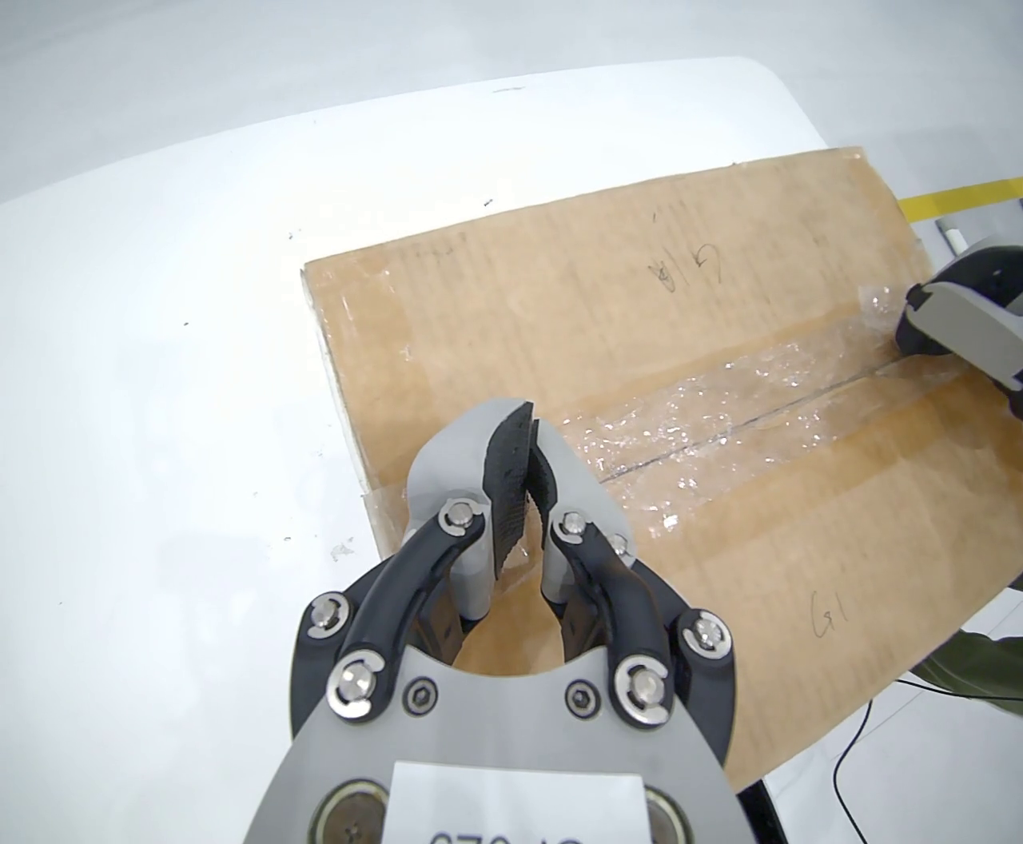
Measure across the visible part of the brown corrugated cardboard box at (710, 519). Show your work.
Physical size ≈ 24.1 cm
Endpoints: (616, 188), (780, 762)
Size in the image = √((780 - 616)² + (762 - 188)²) = 597 px
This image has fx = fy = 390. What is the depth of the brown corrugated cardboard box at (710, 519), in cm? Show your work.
Depth = focal length · physical size / size in the image = 390 · 24.1 / 597 = 15.7 cm
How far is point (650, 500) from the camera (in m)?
0.14
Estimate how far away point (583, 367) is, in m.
0.15
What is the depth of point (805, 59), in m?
1.34
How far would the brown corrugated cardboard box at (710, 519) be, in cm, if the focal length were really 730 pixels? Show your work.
Depth = focal length · physical size / size in the image = 730 · 24.1 / 597 = 29.5 cm
